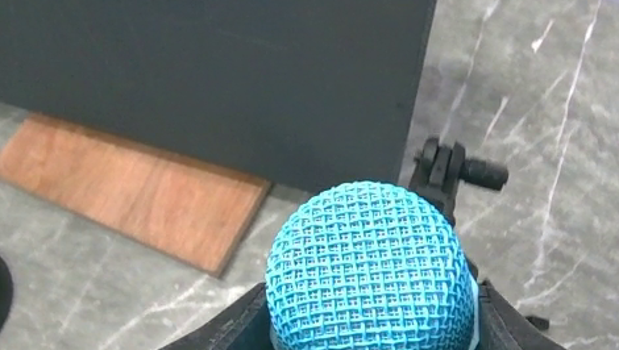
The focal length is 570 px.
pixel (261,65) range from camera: 41.1cm
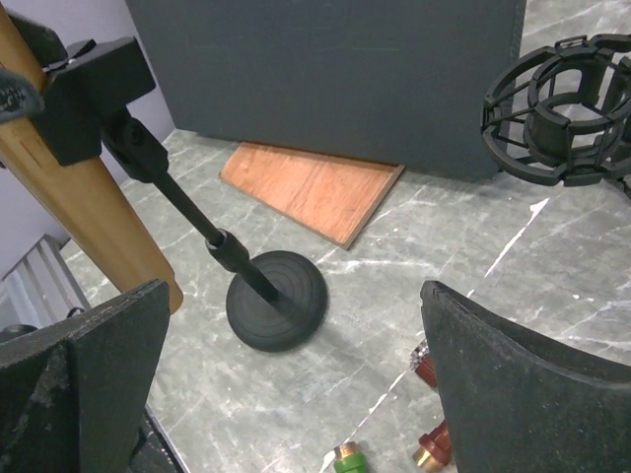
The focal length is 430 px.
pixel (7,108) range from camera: 15.3cm
